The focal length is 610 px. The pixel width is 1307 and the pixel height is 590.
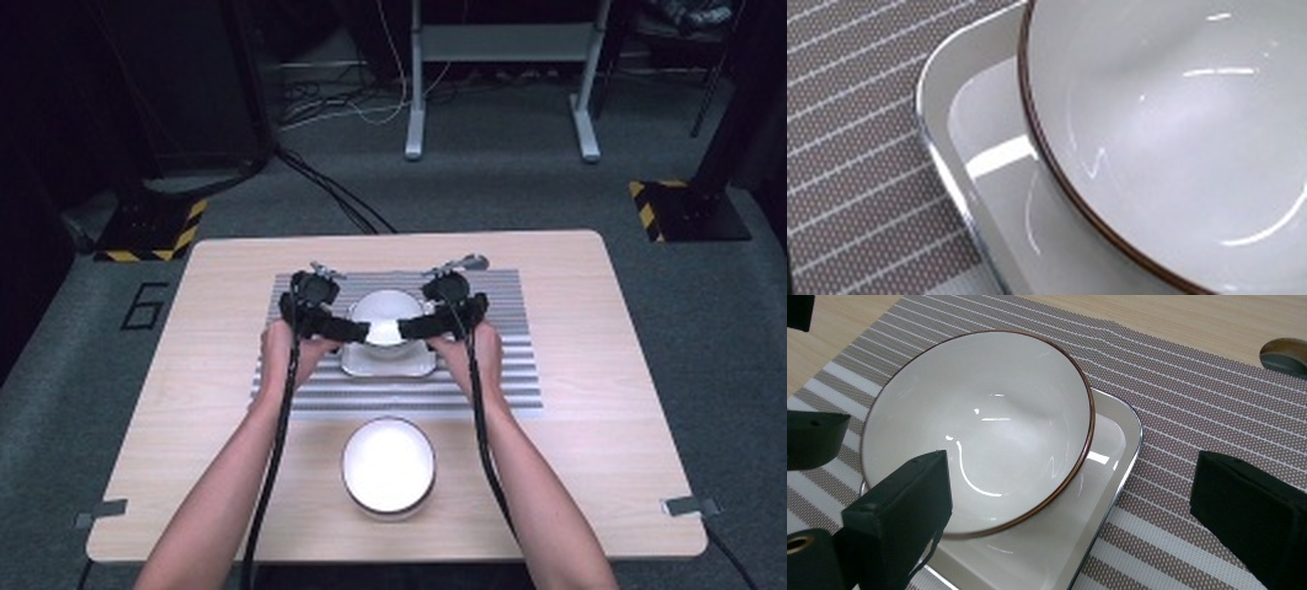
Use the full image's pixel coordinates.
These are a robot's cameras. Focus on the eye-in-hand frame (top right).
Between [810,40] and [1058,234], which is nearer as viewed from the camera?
[1058,234]

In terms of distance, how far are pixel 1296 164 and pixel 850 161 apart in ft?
0.474

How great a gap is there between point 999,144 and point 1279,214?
0.298 feet

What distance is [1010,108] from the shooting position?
205 mm

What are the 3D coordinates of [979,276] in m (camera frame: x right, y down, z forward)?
(-0.021, 0.039, 0.183)

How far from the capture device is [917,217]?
19.0 centimetres

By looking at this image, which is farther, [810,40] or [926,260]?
[810,40]

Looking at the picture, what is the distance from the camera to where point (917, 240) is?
0.613 ft

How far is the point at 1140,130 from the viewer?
203 mm

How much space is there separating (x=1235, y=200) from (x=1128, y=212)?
0.034 meters

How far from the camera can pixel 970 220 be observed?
0.574 feet

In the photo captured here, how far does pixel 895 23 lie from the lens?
8.74 inches

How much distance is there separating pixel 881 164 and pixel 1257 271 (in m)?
0.122

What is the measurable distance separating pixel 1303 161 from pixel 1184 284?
103mm

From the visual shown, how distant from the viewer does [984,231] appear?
0.178 m

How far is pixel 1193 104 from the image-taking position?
0.678 feet

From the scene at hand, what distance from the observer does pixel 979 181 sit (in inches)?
7.63

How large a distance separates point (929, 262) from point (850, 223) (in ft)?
0.094

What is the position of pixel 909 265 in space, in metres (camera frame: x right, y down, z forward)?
(-0.042, 0.036, 0.183)

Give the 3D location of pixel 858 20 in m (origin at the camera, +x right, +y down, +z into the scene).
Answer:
(-0.069, -0.046, 0.222)
